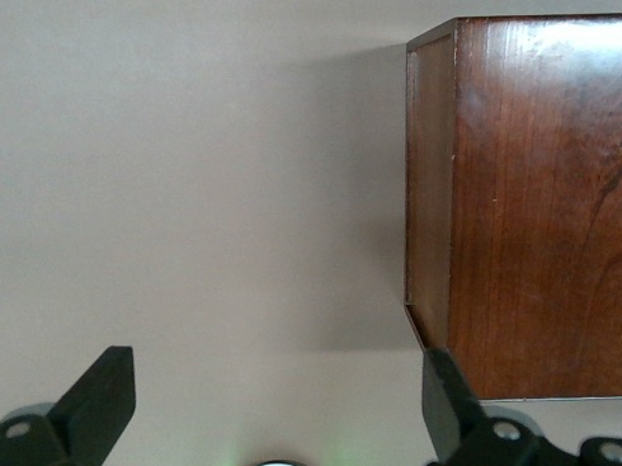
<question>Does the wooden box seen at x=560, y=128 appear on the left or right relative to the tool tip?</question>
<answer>Right.</answer>
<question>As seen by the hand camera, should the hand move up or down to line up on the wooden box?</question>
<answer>Up.</answer>
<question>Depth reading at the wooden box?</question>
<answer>16.1 inches.</answer>
